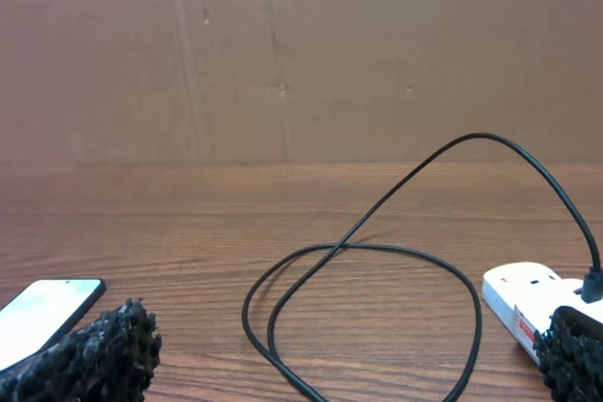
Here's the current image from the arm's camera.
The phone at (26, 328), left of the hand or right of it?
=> left
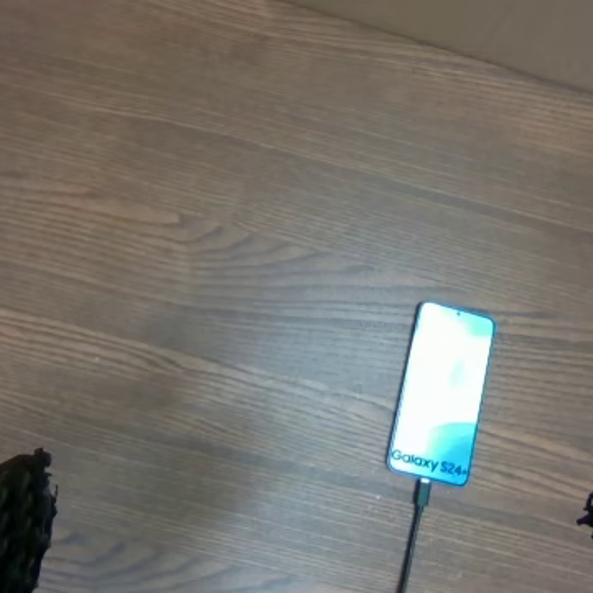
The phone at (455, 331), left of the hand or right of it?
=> right
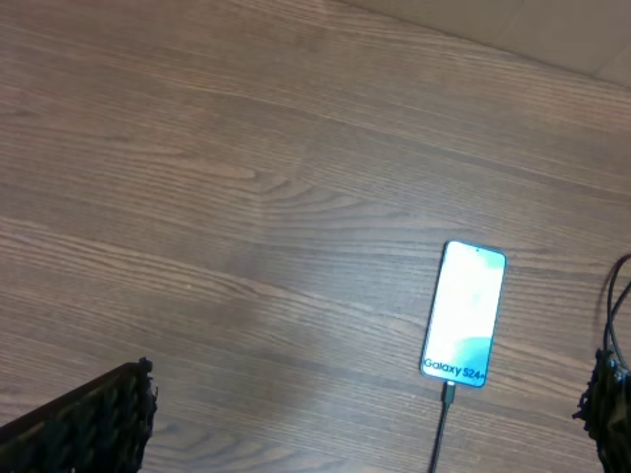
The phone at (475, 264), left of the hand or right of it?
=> right
